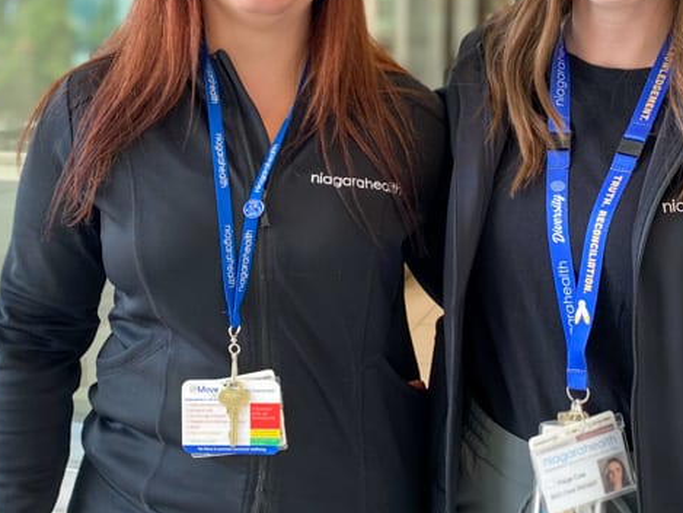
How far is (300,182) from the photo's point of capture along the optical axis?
1.25 m

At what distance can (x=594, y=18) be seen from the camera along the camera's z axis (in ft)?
4.15

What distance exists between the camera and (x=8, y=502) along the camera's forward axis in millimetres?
1328

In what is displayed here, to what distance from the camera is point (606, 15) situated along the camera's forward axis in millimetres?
1246

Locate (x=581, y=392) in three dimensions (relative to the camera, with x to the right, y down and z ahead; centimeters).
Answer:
(29, 16, 120)

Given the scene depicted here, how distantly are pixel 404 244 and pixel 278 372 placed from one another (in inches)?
9.7

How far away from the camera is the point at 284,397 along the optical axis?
1.24m

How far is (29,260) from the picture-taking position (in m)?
1.27

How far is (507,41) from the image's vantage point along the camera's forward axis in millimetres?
1294

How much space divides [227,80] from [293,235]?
23cm

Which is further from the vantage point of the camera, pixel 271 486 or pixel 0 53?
pixel 0 53

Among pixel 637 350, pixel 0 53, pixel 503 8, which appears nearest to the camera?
pixel 637 350

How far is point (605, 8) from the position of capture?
1.24m

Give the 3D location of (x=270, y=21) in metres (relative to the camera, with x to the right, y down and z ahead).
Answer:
(-0.09, -0.31, 1.30)

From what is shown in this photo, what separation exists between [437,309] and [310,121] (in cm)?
31

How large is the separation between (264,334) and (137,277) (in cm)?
17

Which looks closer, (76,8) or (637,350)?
(637,350)

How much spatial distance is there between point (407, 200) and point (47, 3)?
13.3 feet

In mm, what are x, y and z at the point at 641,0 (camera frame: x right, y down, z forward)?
(380, -324, 1235)

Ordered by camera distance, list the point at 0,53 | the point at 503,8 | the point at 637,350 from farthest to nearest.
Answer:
1. the point at 0,53
2. the point at 503,8
3. the point at 637,350

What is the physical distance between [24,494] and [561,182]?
78 cm

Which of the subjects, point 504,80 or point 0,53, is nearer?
point 504,80

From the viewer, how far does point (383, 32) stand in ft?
25.4
